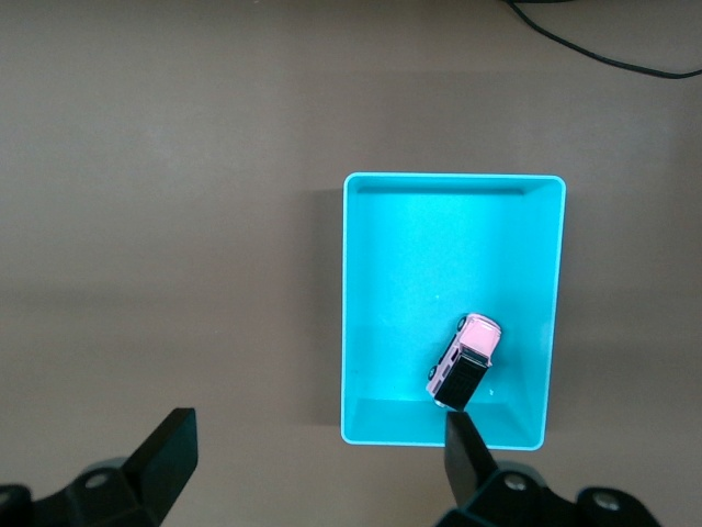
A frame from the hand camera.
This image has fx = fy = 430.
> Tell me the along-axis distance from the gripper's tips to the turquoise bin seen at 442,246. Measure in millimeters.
About 412 mm, forward only.
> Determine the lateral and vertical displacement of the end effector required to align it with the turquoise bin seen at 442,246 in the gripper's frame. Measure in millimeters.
134 mm right and 37 mm up should do it.
